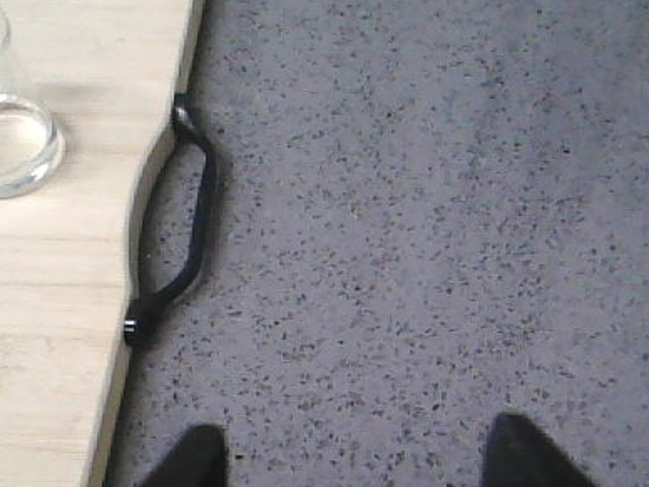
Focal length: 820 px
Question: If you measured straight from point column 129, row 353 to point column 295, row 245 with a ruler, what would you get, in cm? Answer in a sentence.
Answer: Going straight from point column 129, row 353 to point column 295, row 245 covers 7.5 centimetres.

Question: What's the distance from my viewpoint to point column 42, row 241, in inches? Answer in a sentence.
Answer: Along the camera's viewing axis, point column 42, row 241 is 12.3 inches out.

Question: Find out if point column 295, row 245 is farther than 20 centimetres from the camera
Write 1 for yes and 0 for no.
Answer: 1

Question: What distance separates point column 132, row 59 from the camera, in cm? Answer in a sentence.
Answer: Point column 132, row 59 sits 35.9 centimetres from the camera.

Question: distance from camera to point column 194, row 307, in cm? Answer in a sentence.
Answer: Point column 194, row 307 appears at a camera distance of 31.4 centimetres.

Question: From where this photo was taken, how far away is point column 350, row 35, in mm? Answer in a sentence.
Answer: Point column 350, row 35 has a depth from the camera of 385 millimetres.

